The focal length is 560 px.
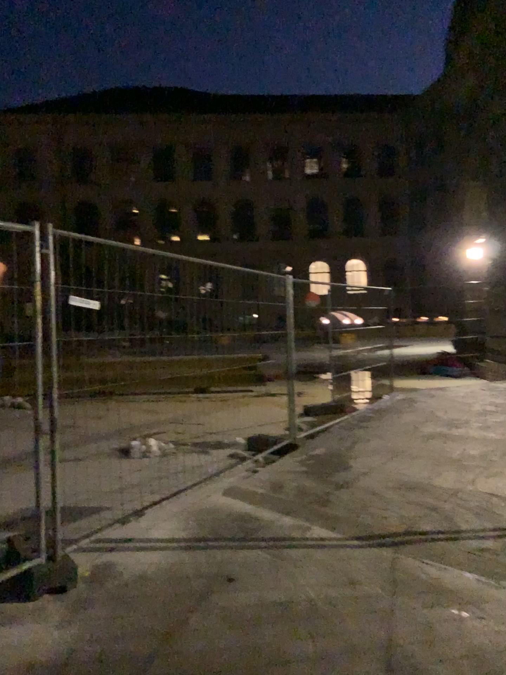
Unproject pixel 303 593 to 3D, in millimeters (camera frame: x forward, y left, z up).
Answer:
(2953, -269, -1383)

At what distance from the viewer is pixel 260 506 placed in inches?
169

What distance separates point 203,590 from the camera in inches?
118

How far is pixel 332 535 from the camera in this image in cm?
374

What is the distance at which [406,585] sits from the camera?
9.91 ft

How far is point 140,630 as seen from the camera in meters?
2.62

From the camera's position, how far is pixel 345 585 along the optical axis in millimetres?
3033

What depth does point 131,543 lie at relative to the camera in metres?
3.59

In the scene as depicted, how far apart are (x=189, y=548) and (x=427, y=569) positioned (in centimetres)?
143

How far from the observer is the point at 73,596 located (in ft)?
9.61

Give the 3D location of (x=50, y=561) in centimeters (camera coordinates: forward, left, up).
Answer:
(299, 108, -123)

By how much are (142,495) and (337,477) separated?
184 centimetres

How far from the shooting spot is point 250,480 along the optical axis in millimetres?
4832

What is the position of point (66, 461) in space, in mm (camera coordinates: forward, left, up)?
(3164, 1048, -739)
